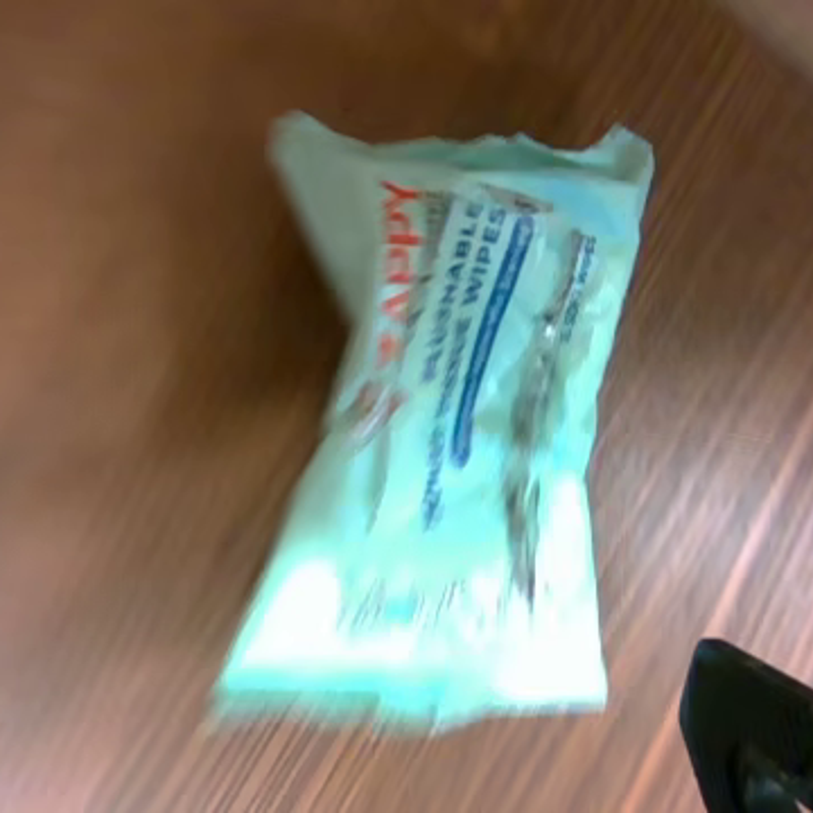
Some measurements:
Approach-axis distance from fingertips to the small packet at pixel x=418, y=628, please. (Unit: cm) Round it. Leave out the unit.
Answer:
4
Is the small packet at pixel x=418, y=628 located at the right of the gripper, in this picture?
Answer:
Yes
